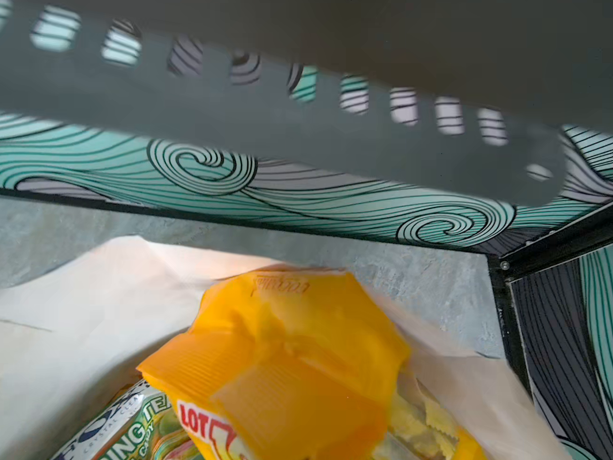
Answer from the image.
Measured in 3D, the distance from the point at (549,220) to the point at (429,148) is 45 cm.
From the viewpoint of this photo, the point at (497,258) is 51 cm away.
Seen from the camera, the point at (549,220) lies at a depth of 42 cm.
